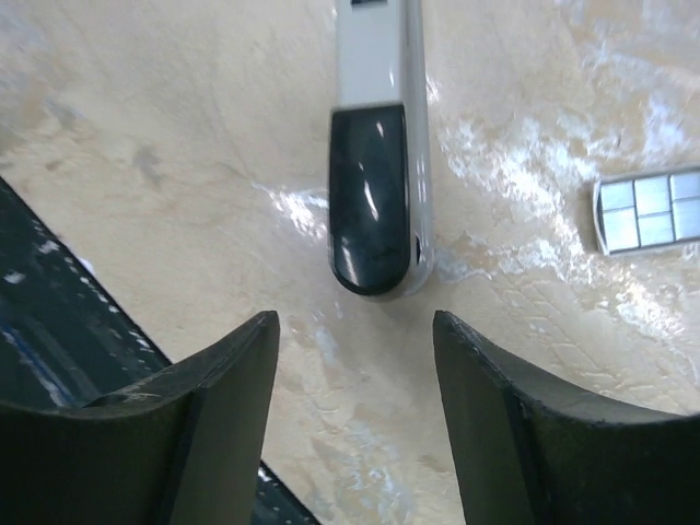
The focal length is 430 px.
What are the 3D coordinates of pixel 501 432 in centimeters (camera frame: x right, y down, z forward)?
(2.6, 3.0, 7.9)

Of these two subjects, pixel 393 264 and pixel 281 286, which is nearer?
pixel 393 264

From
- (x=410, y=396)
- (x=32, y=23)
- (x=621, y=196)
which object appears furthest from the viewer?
(x=32, y=23)

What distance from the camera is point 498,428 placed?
3.15 inches

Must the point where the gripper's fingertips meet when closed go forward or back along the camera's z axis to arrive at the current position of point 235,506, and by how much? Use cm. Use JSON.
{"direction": "back", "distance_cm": 5.1}

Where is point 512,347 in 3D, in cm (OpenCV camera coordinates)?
(6.9, 3.5, 19.2)

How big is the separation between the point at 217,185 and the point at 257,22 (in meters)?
0.080

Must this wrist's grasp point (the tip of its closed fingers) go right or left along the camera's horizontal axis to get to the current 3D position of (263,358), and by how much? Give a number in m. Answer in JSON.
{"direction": "left", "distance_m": 0.026}

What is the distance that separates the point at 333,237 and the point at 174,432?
8.8cm

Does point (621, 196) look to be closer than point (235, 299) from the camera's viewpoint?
Yes

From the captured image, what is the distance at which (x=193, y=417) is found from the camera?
74 mm

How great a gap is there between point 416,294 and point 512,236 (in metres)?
0.050

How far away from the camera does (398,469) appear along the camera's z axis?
0.688ft

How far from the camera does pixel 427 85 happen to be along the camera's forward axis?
18.9cm

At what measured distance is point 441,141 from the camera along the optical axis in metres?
0.190

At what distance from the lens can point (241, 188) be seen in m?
0.213

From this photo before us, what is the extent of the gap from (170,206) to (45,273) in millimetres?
88

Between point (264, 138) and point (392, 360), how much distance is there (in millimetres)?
123

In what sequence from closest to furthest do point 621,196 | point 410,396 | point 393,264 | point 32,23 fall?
point 393,264, point 621,196, point 410,396, point 32,23

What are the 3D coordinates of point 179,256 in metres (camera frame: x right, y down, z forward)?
(-0.093, -0.007, 0.224)

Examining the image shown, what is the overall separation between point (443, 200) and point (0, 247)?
0.250 meters

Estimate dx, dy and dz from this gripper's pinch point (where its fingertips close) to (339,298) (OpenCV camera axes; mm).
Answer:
(-8, -4, 58)

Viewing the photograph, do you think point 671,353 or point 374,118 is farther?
point 671,353

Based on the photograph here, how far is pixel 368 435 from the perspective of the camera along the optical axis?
21.1 cm

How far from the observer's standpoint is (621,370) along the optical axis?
183mm

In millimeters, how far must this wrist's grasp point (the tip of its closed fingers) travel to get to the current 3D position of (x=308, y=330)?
69

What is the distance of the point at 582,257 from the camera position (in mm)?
182
